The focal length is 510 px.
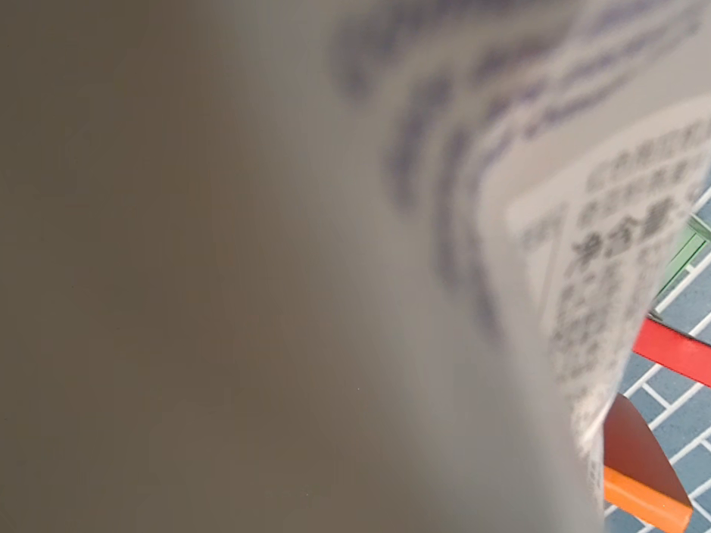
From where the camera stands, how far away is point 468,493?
0.070 m

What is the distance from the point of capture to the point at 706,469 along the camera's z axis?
54.9 cm

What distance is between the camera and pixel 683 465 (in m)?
0.559

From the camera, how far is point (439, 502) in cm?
6.9

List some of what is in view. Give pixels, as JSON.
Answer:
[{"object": "blurred pouch", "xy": [173, 231]}]

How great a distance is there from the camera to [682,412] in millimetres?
538

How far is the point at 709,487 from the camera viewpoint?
0.554 meters

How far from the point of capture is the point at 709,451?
0.538 metres
